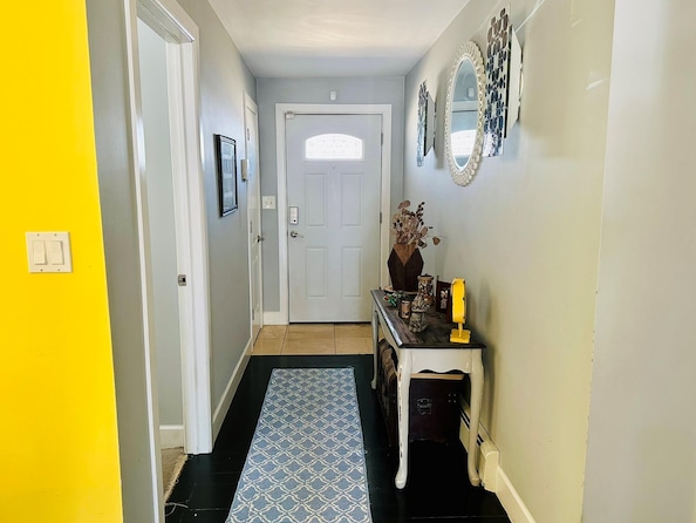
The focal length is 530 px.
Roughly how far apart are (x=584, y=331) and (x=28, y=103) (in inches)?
64.2

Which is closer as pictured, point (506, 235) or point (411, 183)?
point (506, 235)

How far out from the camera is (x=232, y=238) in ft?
10.9

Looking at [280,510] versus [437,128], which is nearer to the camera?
[280,510]

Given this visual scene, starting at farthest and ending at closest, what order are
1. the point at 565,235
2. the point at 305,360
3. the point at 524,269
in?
1. the point at 305,360
2. the point at 524,269
3. the point at 565,235

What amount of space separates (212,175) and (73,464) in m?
1.63

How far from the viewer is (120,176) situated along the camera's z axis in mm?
1496

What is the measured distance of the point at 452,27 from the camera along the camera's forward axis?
3012 millimetres

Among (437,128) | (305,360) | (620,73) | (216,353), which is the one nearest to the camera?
(620,73)

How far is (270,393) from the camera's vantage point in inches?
132

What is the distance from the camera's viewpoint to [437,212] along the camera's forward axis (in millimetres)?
3399

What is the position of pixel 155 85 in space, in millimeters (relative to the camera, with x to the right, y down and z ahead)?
(-884, -808, 2422)

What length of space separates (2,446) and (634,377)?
1792 mm

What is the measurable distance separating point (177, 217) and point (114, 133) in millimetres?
995

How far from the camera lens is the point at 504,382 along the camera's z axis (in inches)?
87.3

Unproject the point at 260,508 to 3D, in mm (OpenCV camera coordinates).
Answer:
(-358, 1011, 2162)

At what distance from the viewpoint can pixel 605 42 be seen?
1434mm

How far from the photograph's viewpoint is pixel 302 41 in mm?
3411

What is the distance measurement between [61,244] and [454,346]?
1.54 metres

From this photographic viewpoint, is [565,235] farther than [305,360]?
No

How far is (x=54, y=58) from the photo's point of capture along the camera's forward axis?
132 centimetres

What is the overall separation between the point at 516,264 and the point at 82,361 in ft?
5.06

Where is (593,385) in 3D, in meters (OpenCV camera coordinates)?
(0.70, 0.35, 1.53)
